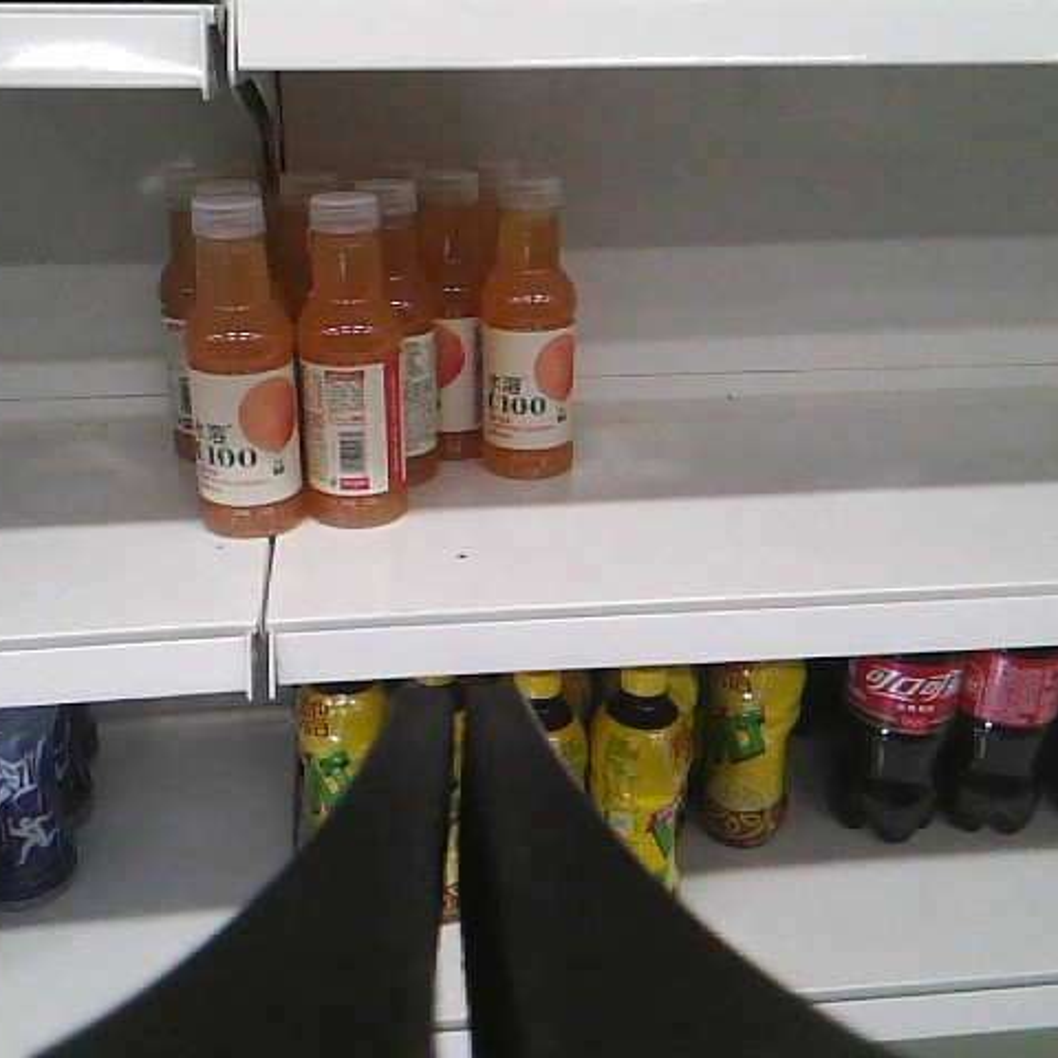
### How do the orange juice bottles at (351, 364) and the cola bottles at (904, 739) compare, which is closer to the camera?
orange juice bottles

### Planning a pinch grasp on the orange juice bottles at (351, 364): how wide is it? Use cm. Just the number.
5.8

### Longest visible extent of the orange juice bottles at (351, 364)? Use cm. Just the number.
19.9

